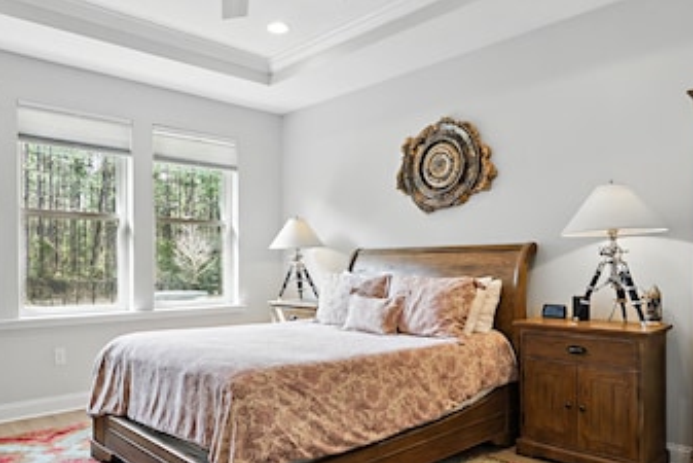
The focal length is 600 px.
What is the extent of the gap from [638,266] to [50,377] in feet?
13.6

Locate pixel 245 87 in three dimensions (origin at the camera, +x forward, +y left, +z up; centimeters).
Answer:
(522, 88, 123)

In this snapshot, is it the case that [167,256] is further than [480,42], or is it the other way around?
[167,256]

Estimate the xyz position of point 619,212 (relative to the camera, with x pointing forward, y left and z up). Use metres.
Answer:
(3.29, -1.45, 0.09)

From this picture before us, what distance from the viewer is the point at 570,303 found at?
12.7ft

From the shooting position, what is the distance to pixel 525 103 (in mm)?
4198

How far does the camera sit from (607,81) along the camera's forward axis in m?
3.81

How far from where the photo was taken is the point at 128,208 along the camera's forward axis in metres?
4.97

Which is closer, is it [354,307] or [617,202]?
[617,202]

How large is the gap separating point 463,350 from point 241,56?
3022mm

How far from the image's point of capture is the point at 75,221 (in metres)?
4.70

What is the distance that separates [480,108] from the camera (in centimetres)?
445

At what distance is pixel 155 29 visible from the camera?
14.3 ft

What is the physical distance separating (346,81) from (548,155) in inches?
72.8

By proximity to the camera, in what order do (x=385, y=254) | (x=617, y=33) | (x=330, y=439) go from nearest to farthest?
(x=330, y=439) → (x=617, y=33) → (x=385, y=254)

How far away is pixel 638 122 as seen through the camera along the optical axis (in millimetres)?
3659

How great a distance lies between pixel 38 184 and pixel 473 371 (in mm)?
3482

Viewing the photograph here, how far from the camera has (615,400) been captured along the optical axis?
10.5ft

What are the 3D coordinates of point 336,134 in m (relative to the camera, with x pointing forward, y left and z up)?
(5.55, 0.11, 0.87)

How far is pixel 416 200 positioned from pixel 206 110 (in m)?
2.17

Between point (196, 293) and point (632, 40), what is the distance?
394 centimetres

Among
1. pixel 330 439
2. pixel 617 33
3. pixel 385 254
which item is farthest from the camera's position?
pixel 385 254

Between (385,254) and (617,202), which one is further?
(385,254)
